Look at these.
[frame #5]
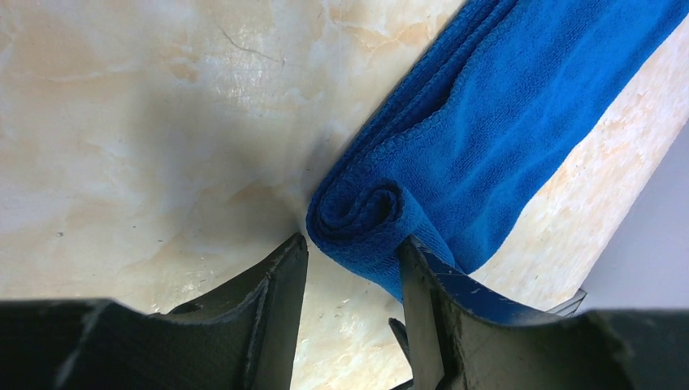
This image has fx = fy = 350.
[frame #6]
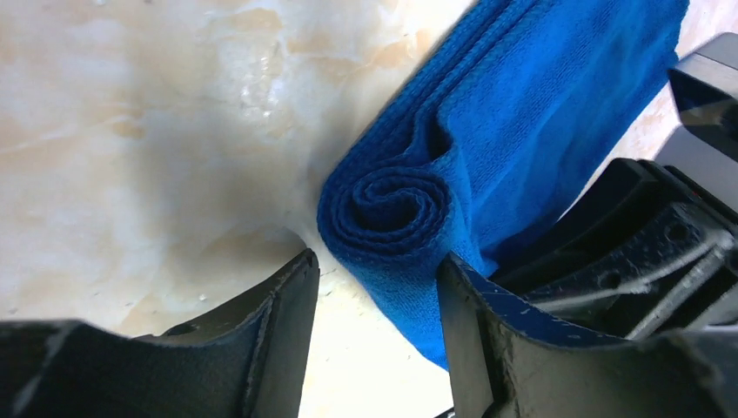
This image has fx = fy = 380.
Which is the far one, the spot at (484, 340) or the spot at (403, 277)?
the spot at (403, 277)
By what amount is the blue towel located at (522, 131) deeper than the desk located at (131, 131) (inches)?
3.3 inches
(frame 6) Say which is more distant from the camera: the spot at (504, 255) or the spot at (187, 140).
the spot at (504, 255)
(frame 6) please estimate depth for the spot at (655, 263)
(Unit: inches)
6.3 inches
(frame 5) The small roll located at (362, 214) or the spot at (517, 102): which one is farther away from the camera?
the spot at (517, 102)
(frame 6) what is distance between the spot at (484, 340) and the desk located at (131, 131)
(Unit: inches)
4.0 inches
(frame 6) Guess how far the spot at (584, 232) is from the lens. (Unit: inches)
7.5 inches
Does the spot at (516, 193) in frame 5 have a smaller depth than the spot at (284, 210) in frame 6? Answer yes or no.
no
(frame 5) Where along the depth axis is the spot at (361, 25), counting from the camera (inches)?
4.8 inches
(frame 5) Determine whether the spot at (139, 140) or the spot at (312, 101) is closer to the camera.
the spot at (139, 140)
